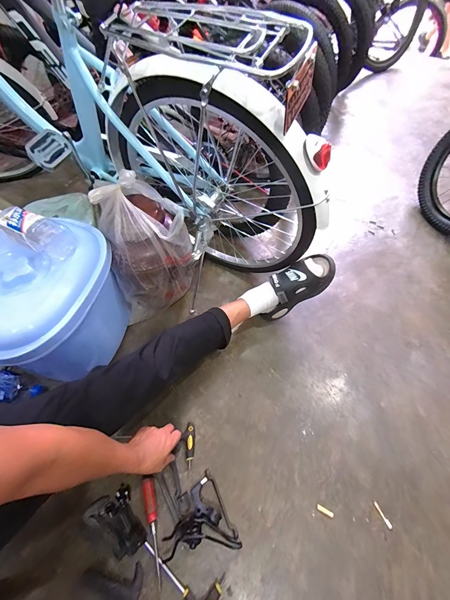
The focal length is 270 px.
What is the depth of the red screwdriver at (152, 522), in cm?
58.9
